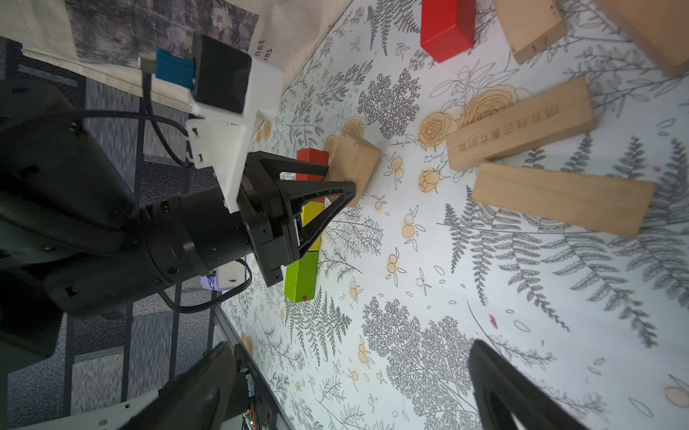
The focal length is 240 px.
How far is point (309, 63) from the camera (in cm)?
35.6
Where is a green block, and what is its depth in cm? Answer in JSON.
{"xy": [300, 280], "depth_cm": 30.5}
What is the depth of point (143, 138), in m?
0.557
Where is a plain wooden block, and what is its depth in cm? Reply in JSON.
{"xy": [604, 203], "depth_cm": 11.6}
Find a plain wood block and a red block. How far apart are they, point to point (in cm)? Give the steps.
Plain wood block: pixel (355, 157), depth ≈ 22.2 cm
Red block: pixel (448, 17), depth ≈ 16.6 cm
Offset in the image plane ≈ 10.0 cm
Depth offset = 22.2 - 16.6 = 5.6 cm
Straight-line distance = sqrt(offset in the image plane^2 + depth offset^2) = sqrt(10.0^2 + 5.6^2) = 11.5 cm
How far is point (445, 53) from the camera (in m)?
0.188
